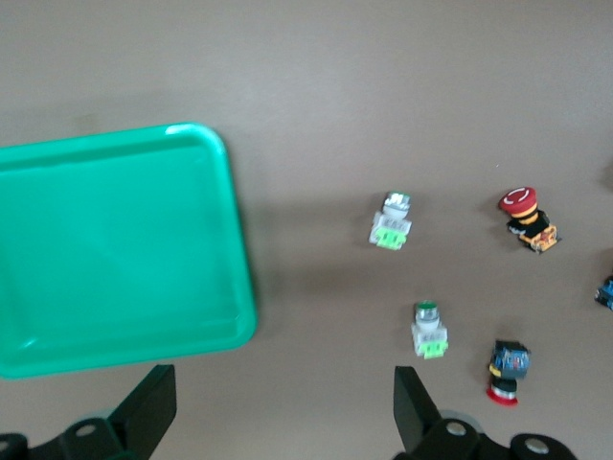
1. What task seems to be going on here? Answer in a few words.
Picking up small toys
2. what is distance between the spot at (373, 210) and the green tray at pixel (235, 240)
Give it in inches.
6.5 inches.
3. Find the depth of the spot at (520, 99). Give it in inches.
16.5 inches.
4. Camera-to-green tray at pixel (235, 240) range? Give it in inches.
16.2 inches.
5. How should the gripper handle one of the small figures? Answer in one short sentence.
Grip it gently around the middle of its body and lift it straight up.
6. What's the distance to the spot at (174, 110) from the camera position? Give it in inches.
16.1 inches.
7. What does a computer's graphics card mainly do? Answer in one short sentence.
It produces the images that are shown on the screen.
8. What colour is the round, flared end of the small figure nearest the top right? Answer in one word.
Red
